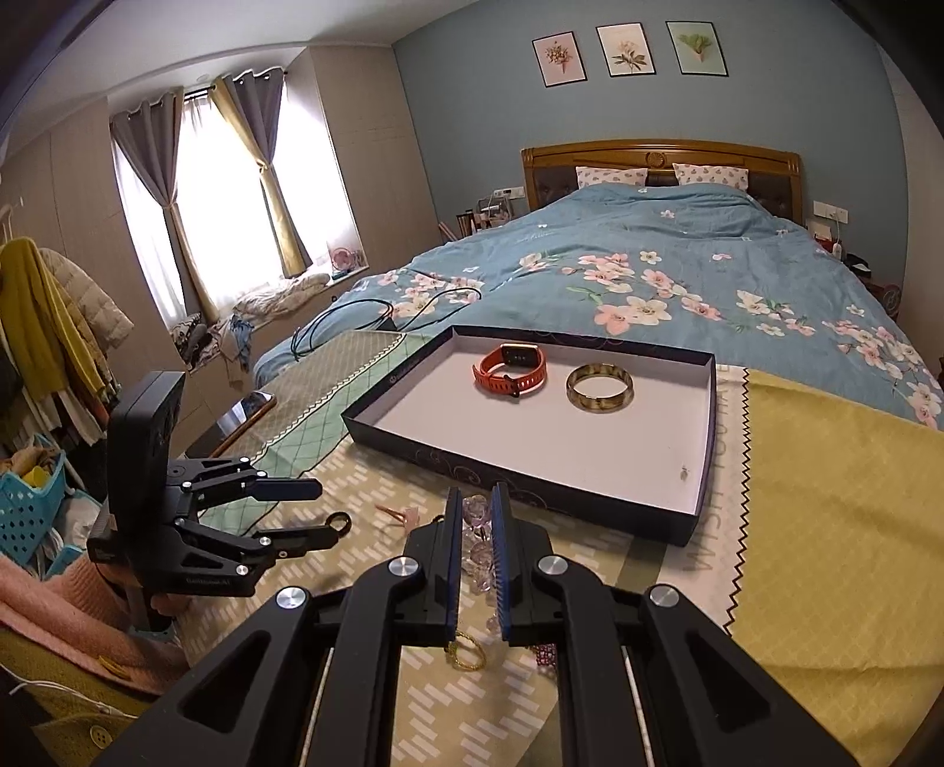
narrower than 40 mm, the orange watch? Yes or no? Answer: No
What's the z-distance of the orange watch from the camera, in mm? Answer in a sentence. Answer: The distance from the camera to the orange watch is 365 mm.
Tell me: the phone or the wooden headboard, which is nearer the camera? Answer in a sentence. Answer: Between the phone and the wooden headboard, the lens is nearest to the phone.
